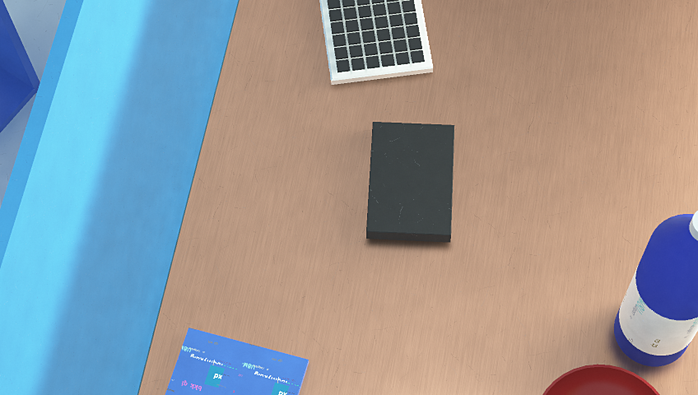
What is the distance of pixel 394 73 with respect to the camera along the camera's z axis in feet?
5.770

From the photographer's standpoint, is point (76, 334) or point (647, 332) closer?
point (647, 332)

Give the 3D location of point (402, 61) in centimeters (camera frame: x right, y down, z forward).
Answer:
(6.8, -17.2, 175.9)

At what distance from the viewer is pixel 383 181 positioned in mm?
1682

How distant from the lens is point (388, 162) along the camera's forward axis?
1.693m

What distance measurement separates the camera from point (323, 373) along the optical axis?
160.5 cm

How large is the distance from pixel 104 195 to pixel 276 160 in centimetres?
26.2

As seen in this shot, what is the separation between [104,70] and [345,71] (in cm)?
30.2

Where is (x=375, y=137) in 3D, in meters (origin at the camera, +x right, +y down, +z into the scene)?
(0.033, -0.074, 1.708)

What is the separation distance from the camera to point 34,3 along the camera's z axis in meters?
2.665

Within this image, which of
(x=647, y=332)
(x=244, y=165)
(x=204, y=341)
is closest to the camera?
(x=647, y=332)

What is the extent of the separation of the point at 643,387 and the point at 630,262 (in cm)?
16.9

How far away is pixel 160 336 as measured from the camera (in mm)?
1629

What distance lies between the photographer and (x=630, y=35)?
1786 mm

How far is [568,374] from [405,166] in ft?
1.064

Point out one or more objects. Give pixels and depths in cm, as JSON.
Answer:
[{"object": "box", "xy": [411, 182], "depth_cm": 168.1}]

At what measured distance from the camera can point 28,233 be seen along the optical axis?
5.091 feet

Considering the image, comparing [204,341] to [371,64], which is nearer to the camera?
[204,341]
